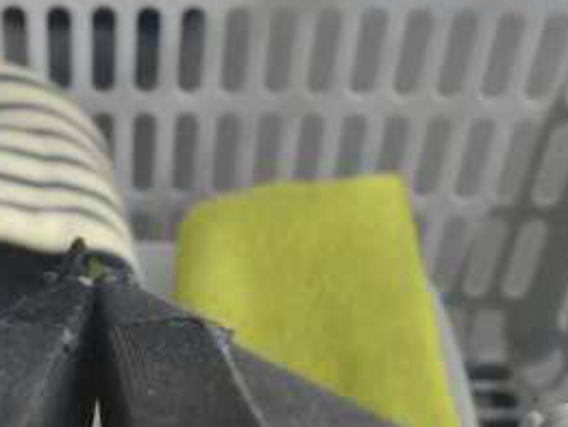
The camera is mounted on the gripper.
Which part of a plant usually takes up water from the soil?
The roots

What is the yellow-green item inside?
A grey slotted basket

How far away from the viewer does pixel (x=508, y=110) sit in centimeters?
54.1 centimetres

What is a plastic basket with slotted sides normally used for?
It is used for holding, storing or carrying items.

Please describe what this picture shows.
A yellow-green, soft-looking rectangular item rests in a grey plastic basket with slotted sides, with dark gripper parts and a cream ribbed piece in the foreground.

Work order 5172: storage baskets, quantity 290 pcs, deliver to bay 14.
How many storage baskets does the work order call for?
The work order calls for 290 pcs.

